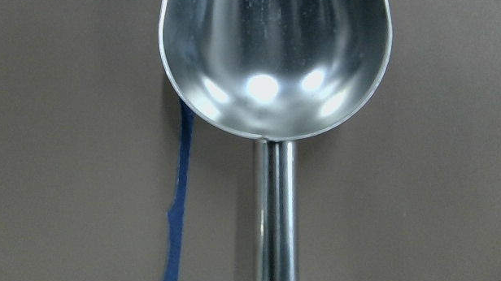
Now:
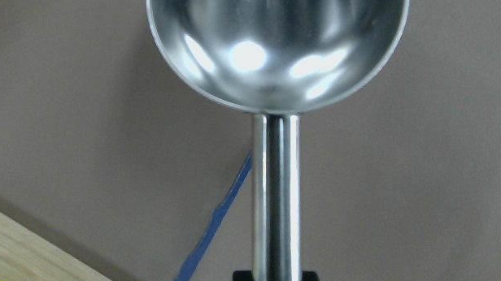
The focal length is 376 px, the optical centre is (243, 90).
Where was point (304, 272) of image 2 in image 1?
on the gripper
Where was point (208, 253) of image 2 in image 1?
[184, 268]
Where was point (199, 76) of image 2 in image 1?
moved
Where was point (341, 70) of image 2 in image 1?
moved
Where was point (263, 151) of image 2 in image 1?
moved
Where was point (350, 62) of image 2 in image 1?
moved
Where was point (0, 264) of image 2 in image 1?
out of view
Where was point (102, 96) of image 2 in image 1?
out of view
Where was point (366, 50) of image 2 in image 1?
moved
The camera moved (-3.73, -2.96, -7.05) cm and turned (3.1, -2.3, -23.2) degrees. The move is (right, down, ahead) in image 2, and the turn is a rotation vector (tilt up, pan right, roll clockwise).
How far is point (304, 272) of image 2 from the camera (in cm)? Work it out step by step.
Match in image 1: it moves with the camera, so can't triangulate
Depth ≈ 12.3 cm
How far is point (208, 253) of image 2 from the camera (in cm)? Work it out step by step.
Match in image 1: (184, 268)
Lens distortion: small
With the camera's turn undone = (184, 268) rotated by (-3.1, 2.3, 23.2) degrees = (127, 256)
Parallax in x = 127 - 208 = -81 px
Pixels from centre = 127 - 243 = -116 px
Depth = (focal length × move right - pixels from centre × move ahead) / parallax = (376 × (-3.73) - (-116) × (-7.05)) / (-81) = (-1402.48 - 817.8) / (-81) = -2220.28 / (-81) = 27.4 cm
